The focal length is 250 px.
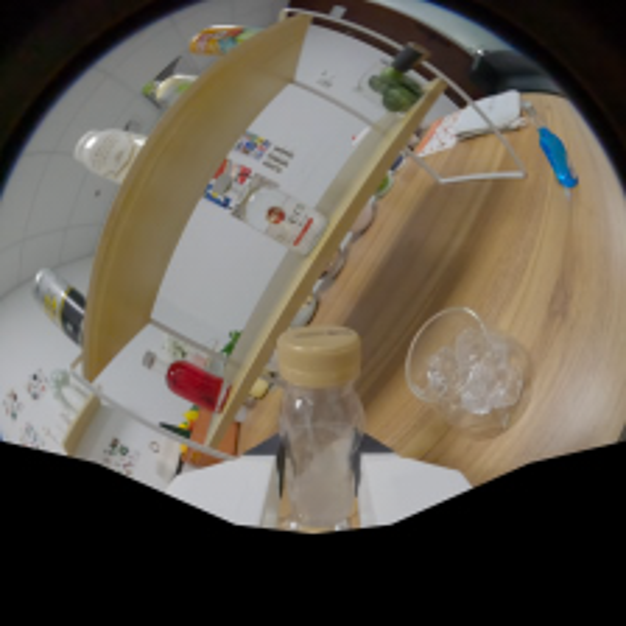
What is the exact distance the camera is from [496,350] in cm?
11.1

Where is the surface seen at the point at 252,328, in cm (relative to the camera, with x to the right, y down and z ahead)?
(-7.3, 1.7, 29.0)

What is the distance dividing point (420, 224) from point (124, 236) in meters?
0.412

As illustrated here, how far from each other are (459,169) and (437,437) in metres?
0.414

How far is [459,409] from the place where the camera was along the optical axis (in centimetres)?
12.3

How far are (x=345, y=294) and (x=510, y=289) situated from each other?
1.192 feet

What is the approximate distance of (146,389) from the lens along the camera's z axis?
1024 mm

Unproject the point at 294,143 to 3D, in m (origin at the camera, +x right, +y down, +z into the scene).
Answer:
(-0.151, -1.405, 1.643)

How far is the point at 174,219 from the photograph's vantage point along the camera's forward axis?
264mm

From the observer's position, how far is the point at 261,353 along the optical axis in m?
0.190

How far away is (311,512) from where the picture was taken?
0.341 ft

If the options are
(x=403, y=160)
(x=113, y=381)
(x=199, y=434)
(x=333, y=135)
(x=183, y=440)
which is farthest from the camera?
(x=333, y=135)

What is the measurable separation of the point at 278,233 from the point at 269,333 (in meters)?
0.078

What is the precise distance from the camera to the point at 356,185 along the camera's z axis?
0.169 m

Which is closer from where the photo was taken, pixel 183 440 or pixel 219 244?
pixel 183 440

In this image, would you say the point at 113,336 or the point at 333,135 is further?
the point at 333,135

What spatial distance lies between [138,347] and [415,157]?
1632mm

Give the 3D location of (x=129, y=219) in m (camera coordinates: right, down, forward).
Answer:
(-0.162, -0.084, 0.157)

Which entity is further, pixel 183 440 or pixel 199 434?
pixel 199 434

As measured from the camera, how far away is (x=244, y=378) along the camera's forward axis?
19.5cm

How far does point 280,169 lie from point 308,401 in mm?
2036

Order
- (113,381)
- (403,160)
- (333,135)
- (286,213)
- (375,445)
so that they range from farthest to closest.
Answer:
(333,135), (113,381), (403,160), (286,213), (375,445)

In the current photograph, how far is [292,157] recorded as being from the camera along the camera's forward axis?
168.7cm
